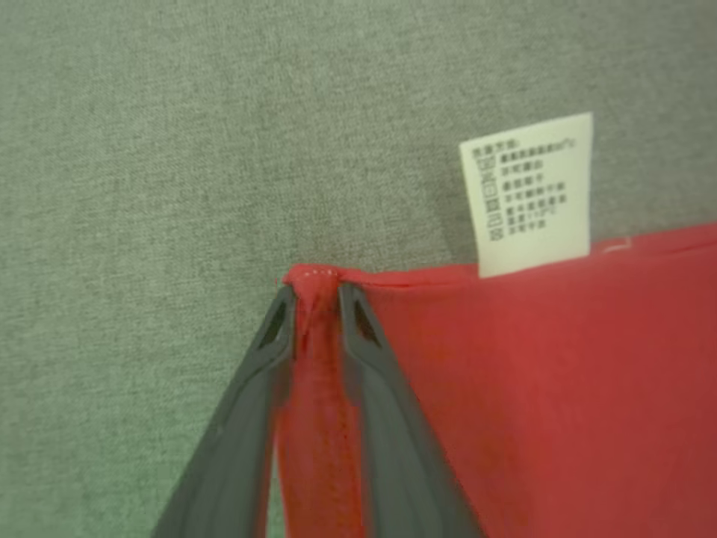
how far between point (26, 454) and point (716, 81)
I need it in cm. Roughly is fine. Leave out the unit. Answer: 23
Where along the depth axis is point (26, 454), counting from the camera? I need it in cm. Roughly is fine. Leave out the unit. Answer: 9
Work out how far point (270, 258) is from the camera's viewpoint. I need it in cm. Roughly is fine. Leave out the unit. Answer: 11
